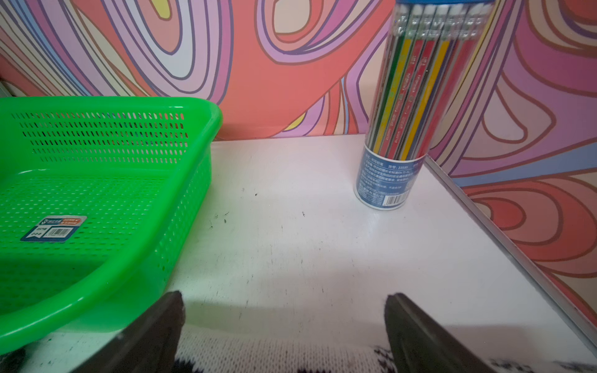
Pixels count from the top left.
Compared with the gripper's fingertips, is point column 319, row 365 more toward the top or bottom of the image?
bottom
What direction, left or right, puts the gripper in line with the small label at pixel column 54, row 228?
left
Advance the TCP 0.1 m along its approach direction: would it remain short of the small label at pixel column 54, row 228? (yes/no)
yes
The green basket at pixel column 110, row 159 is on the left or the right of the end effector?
left
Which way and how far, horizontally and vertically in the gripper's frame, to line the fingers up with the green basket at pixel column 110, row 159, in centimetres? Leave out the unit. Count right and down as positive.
(-27.6, 2.2)
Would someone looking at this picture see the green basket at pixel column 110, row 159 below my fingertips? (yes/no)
no
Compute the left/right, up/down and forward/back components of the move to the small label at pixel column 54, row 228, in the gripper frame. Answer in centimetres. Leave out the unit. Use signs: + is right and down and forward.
(-27.9, 6.4, 13.5)
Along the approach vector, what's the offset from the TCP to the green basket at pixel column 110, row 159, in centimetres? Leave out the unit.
23.9
